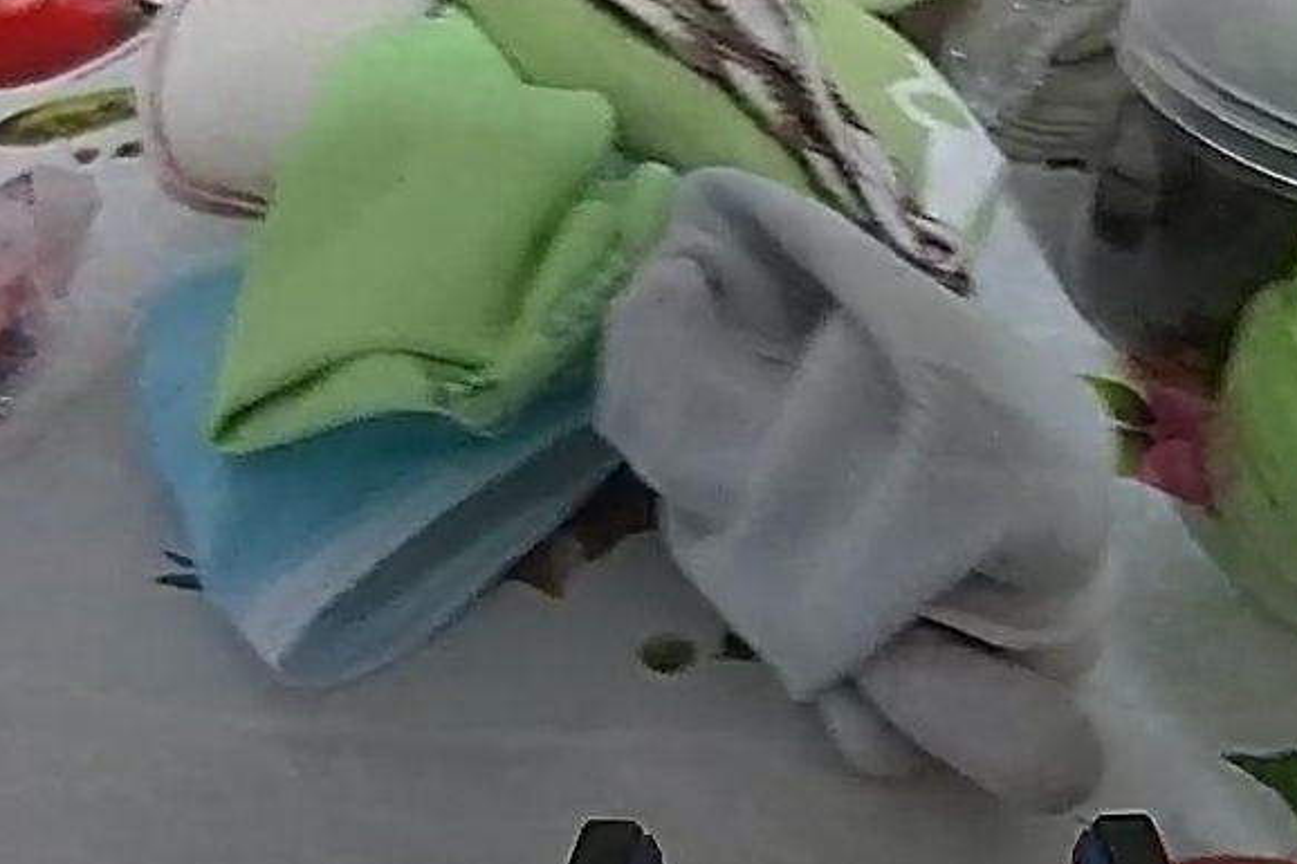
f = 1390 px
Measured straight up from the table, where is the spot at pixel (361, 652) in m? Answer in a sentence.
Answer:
Its height is 0.000 m.
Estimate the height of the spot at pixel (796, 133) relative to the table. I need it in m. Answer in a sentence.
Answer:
Its height is 0.039 m.
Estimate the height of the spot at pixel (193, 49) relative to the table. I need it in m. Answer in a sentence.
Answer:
It's 0.038 m up.
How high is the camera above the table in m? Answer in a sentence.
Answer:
The camera is at 0.164 m.
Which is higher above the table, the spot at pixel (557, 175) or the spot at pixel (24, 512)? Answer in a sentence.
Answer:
It's the spot at pixel (557, 175).
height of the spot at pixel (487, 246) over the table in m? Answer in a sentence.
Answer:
It's 0.050 m up.
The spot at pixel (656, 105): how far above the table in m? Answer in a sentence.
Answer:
Its height is 0.042 m.
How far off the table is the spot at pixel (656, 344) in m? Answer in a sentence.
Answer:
It's 0.045 m up.
